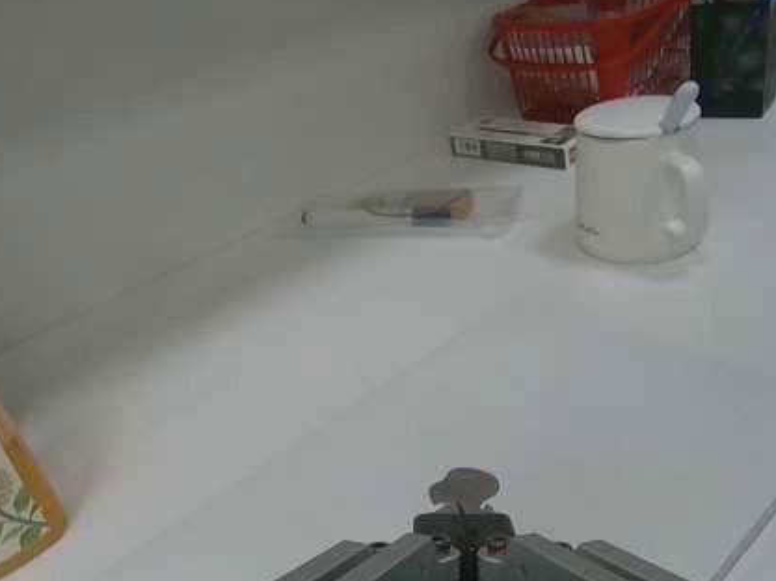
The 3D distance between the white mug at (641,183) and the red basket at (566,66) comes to 293 millimetres.
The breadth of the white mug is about 85 millimetres.
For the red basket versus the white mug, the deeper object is the red basket.
